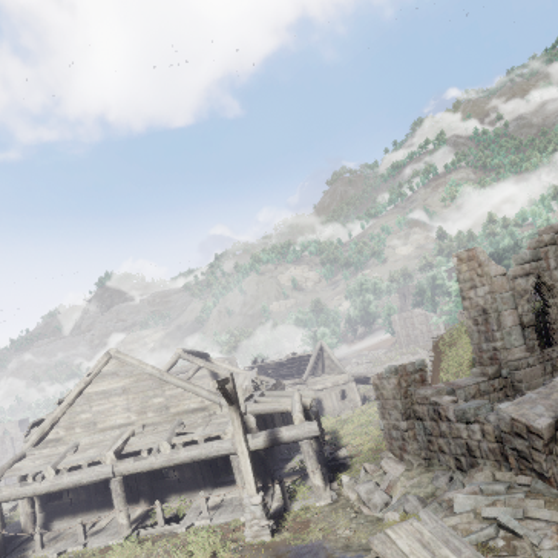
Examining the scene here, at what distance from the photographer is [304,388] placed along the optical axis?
1503 inches

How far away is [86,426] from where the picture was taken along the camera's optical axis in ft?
61.0

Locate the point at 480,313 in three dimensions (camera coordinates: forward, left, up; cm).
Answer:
(1763, -725, -138)

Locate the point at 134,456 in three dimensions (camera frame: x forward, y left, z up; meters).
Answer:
(17.53, 5.42, -6.71)

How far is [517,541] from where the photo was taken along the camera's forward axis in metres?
9.33

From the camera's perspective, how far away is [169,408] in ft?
60.3

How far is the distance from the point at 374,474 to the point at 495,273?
8166mm

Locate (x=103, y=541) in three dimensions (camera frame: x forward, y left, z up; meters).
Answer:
(15.06, 5.82, -8.75)

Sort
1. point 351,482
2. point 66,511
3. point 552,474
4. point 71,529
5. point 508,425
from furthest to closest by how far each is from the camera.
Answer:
point 66,511 > point 71,529 > point 351,482 > point 508,425 > point 552,474

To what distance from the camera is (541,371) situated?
58.8ft

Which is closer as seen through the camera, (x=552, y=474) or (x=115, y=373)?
(x=552, y=474)

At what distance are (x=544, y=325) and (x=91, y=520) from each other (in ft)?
67.9

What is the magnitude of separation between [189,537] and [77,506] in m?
7.06

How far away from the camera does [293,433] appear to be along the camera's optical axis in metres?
15.6

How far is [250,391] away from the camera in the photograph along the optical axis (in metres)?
21.2

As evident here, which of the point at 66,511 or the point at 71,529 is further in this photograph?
the point at 66,511

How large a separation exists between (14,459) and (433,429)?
49.5 ft

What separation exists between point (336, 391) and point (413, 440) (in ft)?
86.3

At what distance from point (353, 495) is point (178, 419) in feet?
23.8

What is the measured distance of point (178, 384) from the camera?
1841cm

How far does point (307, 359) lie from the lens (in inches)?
1824

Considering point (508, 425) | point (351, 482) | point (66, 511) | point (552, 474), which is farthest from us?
point (66, 511)
